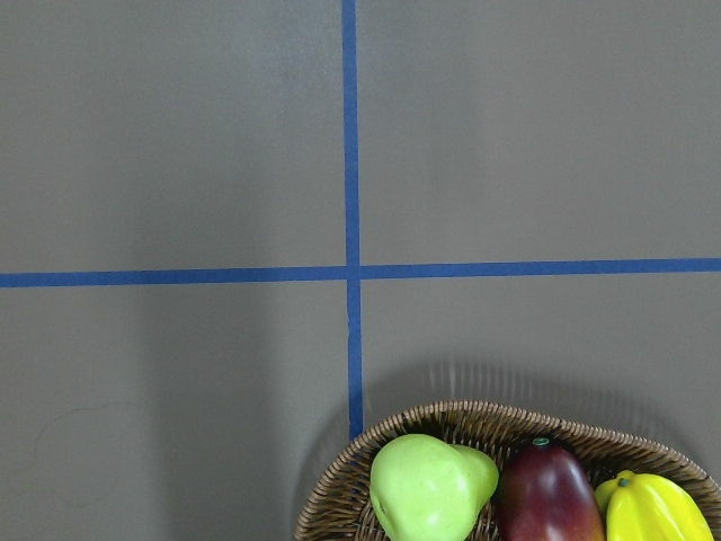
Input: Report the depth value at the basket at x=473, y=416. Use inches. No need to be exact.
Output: 14
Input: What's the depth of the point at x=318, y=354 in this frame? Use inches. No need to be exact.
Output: 15
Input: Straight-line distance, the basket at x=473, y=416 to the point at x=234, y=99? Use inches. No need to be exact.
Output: 11
